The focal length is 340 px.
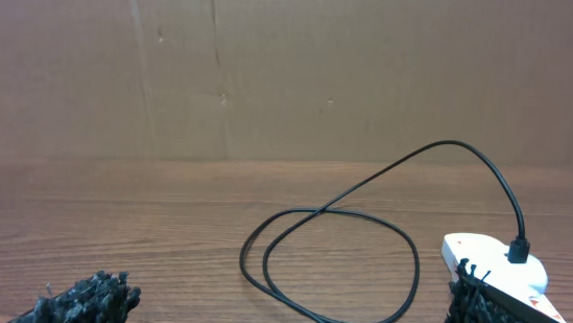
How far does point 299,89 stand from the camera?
0.60m

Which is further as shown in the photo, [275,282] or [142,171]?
[142,171]

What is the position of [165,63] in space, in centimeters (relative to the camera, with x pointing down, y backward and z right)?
(-17.3, -60.4, -21.4)

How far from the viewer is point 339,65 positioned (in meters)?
0.58

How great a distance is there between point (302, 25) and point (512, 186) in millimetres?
427

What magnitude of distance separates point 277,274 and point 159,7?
0.47 m

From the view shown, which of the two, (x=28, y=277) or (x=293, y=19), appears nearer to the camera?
(x=28, y=277)

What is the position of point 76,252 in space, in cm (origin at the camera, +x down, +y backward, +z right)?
(11.1, -41.1, -25.5)

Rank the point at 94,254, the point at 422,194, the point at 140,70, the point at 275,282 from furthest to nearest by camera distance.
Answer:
the point at 140,70 → the point at 422,194 → the point at 94,254 → the point at 275,282

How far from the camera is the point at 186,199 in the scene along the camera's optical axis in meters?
0.53

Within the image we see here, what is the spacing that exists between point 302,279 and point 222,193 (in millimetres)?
225

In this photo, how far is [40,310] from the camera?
67 millimetres

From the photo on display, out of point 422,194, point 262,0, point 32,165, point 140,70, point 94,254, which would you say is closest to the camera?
point 94,254

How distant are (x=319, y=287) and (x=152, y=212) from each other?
27.4 cm

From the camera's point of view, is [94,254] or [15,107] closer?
[94,254]

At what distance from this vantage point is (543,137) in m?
0.59

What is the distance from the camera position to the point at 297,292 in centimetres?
34.2

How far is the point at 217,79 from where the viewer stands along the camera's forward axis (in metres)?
0.61

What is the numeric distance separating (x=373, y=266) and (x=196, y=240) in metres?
0.22

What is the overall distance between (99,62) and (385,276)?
0.59m

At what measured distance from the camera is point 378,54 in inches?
22.14

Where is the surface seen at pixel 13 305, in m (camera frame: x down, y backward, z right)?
(0.144, -0.337, -0.274)

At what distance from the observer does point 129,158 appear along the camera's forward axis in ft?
2.23
